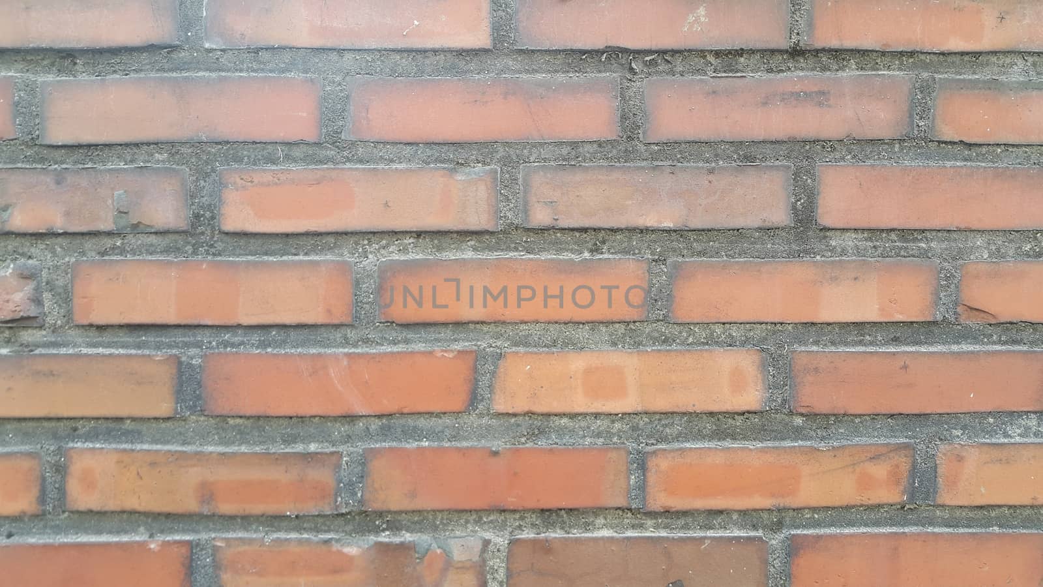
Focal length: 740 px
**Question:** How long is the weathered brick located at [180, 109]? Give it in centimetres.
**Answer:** 21.3

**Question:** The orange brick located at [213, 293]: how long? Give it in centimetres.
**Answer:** 21.5

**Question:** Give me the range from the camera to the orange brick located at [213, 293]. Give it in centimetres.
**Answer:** 57.2

